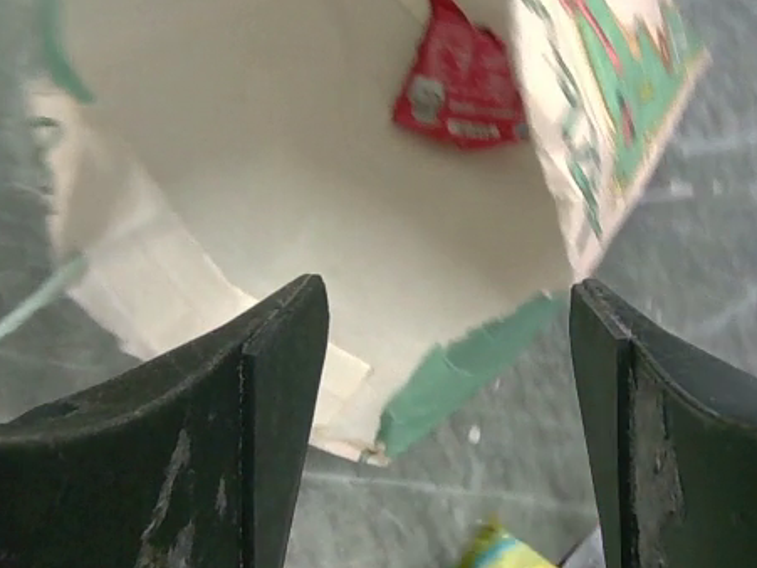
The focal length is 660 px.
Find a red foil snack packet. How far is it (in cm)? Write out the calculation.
Location: (459, 98)
Opposite edges: (454, 144), (484, 27)
Apparent size = sqrt((484 - 454)^2 + (144 - 27)^2) = 121 px
Actual size: about 7.3 cm
Distance = focal length * actual size / apparent size = 660 * 7.3 / 121 = 39.8 cm
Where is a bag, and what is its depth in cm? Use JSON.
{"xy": [239, 37], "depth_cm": 35.9}
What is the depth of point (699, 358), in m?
0.096
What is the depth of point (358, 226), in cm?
35.4
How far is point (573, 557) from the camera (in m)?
0.329
